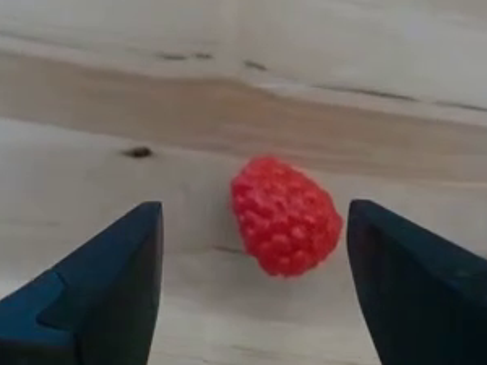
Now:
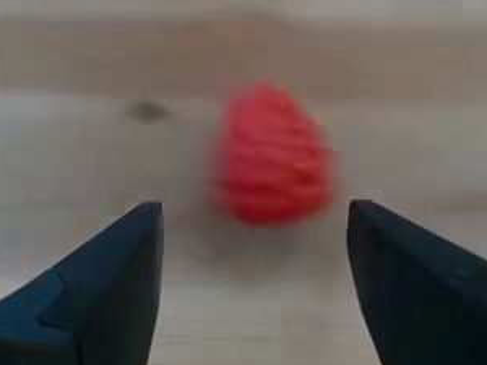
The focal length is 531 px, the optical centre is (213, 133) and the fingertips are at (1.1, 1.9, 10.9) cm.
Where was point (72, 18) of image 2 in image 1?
[84, 64]
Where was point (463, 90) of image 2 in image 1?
[406, 170]
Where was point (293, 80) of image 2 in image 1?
[267, 143]
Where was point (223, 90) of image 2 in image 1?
[207, 144]
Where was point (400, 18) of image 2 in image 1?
[362, 102]
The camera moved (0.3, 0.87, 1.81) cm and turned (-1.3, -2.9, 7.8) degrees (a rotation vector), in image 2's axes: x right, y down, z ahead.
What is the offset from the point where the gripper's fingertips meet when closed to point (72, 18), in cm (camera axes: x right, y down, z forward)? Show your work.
Same point in image 1: (84, 64)
Lens distortion: small
With the camera's turn undone = (84, 64) rotated by (1.3, 2.9, -7.8) degrees = (103, 69)
Parallax in y = 69 - 18 = 51 px
Pixels from centre = 69 - 133 = -64 px
Depth = (focal length * move down - pixels from centre * move ahead) / parallax = (531 * 0.87 - (-64) * 1.81) / 51 = (461.97 - (-115.84)) / 51 = 577.81 / 51 = 11.3 cm
Right of the camera = (x - centre x) * depth / focal length = (72 - 213) * 11.3 / 531 = -3.0 cm
Down from the camera = (y - centre y) * depth / focal length = (18 - 133) * 11.3 / 531 = -2.4 cm
Offset = (right, down, depth) - fingertips = (-3.0, -2.4, 11.3) - (1.1, 1.9, 10.9) = (-4.1, -4.3, 0.4) cm
Between the fingers? no
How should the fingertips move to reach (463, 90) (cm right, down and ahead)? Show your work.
Same point in image 1: (406, 170)
Lens distortion: small
With the camera's turn undone = (406, 170) rotated by (1.3, 2.9, -7.8) degrees = (439, 130)
Parallax in y = 130 - 90 = 40 px
Pixels from centre = 130 - 133 = -3 px
Depth = (focal length * move down - pixels from centre * move ahead) / parallax = (531 * 0.87 - (-3) * 1.81) / 40 = (461.97 - (-5.43)) / 40 = 467.4 / 40 = 11.7 cm
Right of the camera = (x - centre x) * depth / focal length = (463 - 213) * 11.7 / 531 = 5.5 cm
Down from the camera = (y - centre y) * depth / focal length = (90 - 133) * 11.7 / 531 = -0.9 cm
Offset = (right, down, depth) - fingertips = (5.5, -0.9, 11.7) - (1.1, 1.9, 10.9) = (4.4, -2.8, 0.8) cm
Between the fingers? no
